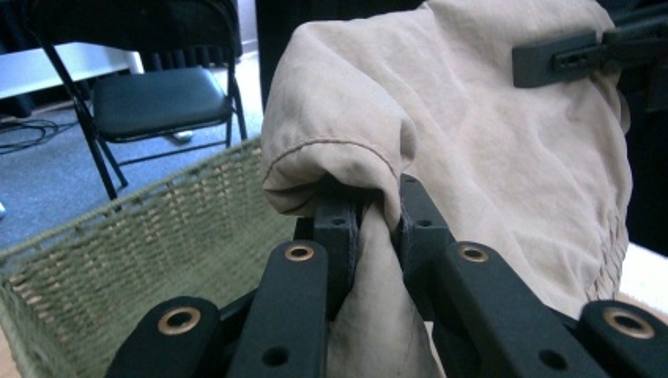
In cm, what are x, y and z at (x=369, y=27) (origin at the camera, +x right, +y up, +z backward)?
(1.8, 8.1, -17.0)

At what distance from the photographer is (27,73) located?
4.546ft

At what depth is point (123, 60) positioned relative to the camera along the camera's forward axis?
5.307 feet

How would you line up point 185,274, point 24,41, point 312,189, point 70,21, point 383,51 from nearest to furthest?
point 312,189, point 383,51, point 185,274, point 70,21, point 24,41

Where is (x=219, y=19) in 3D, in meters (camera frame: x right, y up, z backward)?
(-0.290, 0.431, -0.862)

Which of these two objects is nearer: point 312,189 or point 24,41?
point 312,189

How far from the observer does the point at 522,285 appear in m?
0.064

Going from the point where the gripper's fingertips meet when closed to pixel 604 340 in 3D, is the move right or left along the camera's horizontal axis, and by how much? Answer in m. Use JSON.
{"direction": "right", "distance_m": 0.035}

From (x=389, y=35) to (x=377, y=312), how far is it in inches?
5.67

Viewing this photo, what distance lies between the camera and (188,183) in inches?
13.02

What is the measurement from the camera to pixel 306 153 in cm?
9.0

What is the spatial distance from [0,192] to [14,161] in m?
0.210

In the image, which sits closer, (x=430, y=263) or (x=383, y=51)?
(x=430, y=263)

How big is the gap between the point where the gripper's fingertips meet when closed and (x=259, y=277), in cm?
28.6

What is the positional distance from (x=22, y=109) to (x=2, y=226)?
0.762m

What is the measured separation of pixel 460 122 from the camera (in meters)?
0.185

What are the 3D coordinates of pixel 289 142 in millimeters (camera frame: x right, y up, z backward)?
(-12, 13, -94)

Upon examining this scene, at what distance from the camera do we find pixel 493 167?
0.176m

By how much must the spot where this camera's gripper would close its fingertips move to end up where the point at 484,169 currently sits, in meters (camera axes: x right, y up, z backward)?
(0.067, 0.018, -0.061)

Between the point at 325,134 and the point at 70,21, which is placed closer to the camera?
the point at 325,134

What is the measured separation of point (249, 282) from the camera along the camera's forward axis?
0.365 meters

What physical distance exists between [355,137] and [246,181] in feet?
1.044

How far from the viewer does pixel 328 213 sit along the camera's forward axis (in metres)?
0.087

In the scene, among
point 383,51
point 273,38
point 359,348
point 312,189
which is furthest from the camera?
point 273,38

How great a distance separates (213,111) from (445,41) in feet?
3.053

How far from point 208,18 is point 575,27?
854 millimetres

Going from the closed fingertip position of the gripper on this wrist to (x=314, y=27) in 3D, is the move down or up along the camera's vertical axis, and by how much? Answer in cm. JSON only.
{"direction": "up", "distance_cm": 8.1}
